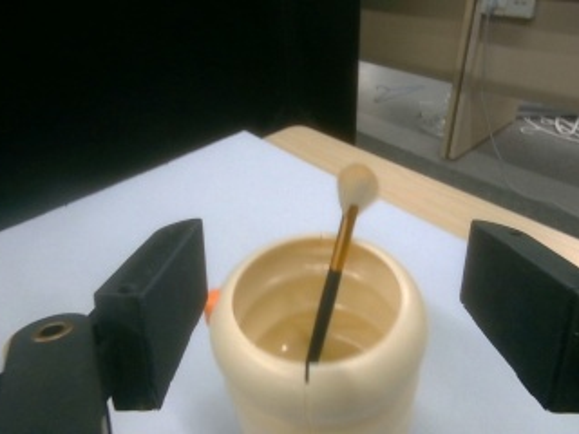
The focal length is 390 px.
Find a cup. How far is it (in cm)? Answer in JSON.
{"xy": [355, 395], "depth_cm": 15.1}
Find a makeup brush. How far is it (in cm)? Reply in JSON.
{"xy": [359, 185], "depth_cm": 19.9}
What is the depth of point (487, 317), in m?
0.091
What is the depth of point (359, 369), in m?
0.151
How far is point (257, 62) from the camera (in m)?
0.579
